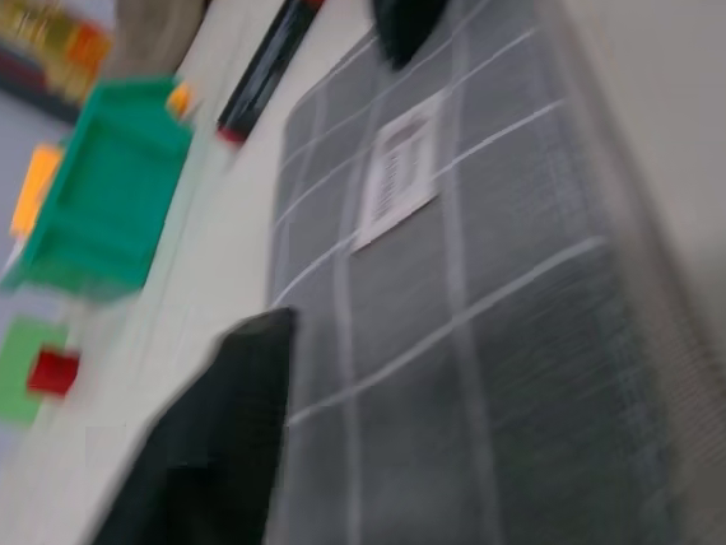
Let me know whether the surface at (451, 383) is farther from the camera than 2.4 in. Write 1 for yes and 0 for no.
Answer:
1
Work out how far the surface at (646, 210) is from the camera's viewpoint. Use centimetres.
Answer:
9.1 cm
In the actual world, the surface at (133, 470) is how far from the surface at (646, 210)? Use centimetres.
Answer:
9.5 cm
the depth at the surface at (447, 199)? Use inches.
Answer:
4.5 in
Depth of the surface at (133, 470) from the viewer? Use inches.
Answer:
2.7 in
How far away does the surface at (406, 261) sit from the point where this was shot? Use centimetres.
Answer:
11.5 cm
